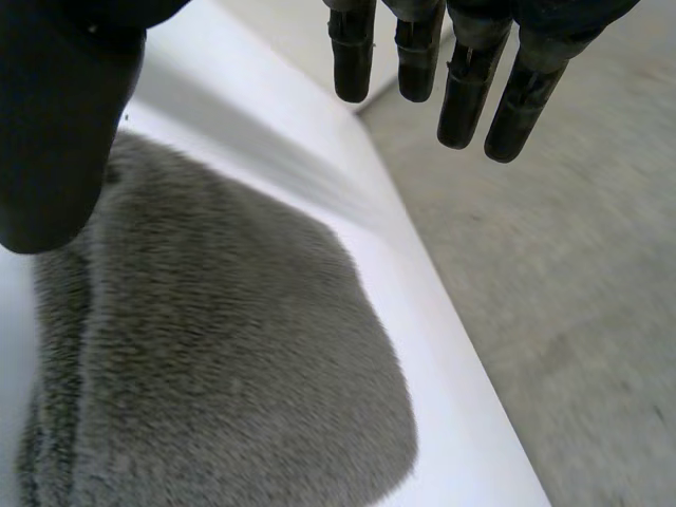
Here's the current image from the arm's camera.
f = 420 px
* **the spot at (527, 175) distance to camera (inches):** 25.7
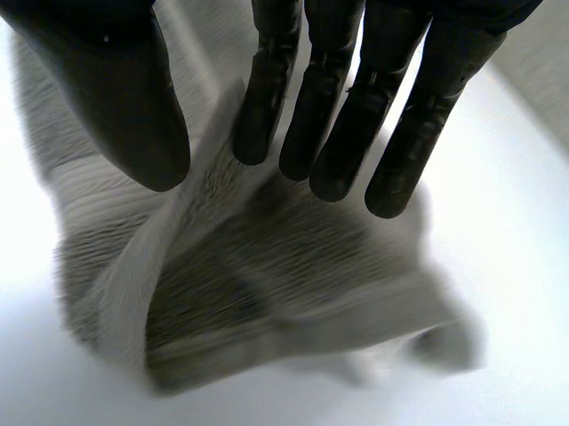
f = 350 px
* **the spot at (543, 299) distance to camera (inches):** 14.6
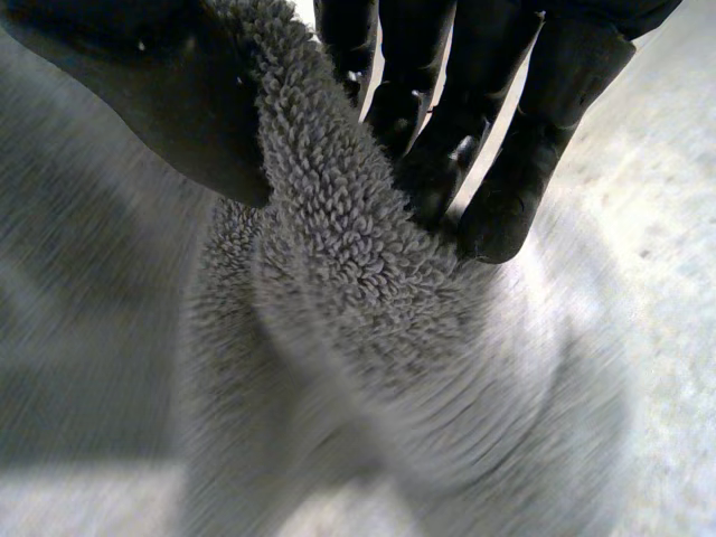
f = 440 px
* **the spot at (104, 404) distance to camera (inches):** 24.7
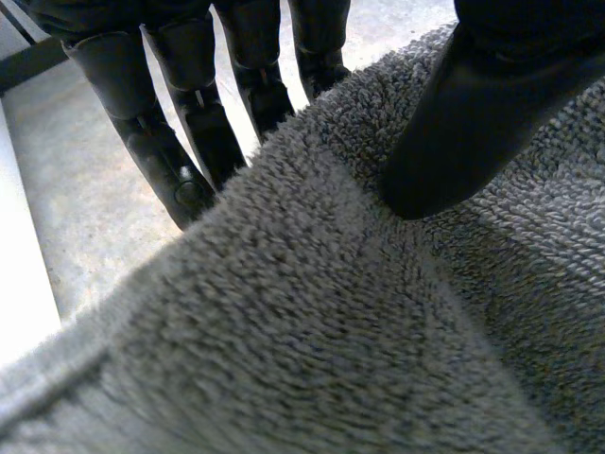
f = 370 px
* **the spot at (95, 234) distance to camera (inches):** 65.1
